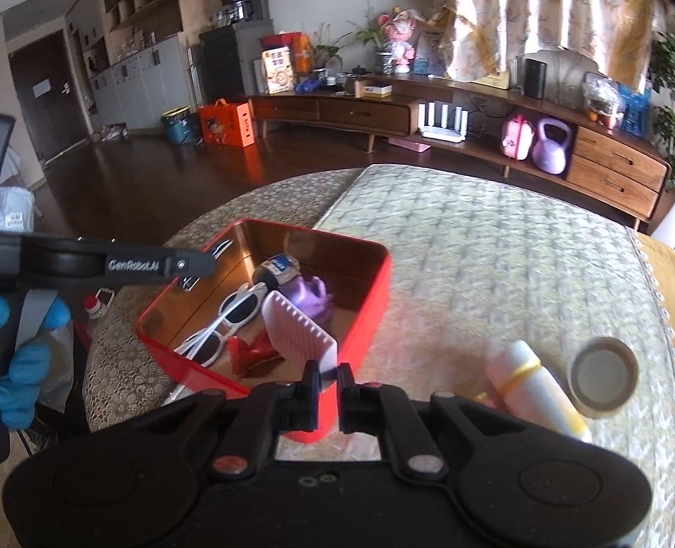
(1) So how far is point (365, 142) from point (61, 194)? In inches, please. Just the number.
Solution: 106.5
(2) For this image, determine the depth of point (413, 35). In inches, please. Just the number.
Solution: 58.8
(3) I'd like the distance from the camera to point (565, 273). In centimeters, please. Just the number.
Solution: 35.6
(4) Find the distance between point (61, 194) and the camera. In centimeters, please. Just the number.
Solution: 219.8
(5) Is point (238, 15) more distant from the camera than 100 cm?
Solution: Yep
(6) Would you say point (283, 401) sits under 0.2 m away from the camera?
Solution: Yep
